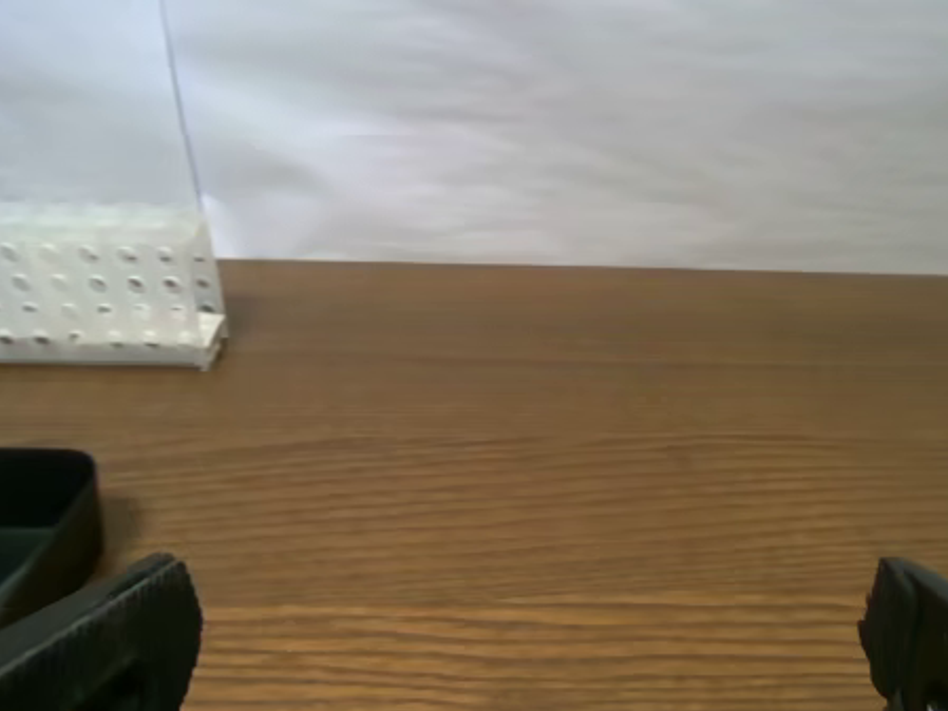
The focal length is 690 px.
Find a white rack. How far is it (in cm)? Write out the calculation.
Position in the image: (32, 283)
Opposite edges: (39, 361), (42, 205)
Span in pixels = √((42 − 39)² + (361 − 205)²) = 156 px
Actual span ≈ 9.8 cm
Depth = focal length × actual span ÷ span in pixels = 690 × 9.8 ÷ 156 = 43.3 cm
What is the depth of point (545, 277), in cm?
61.2
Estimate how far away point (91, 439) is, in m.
0.387
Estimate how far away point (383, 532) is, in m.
0.340
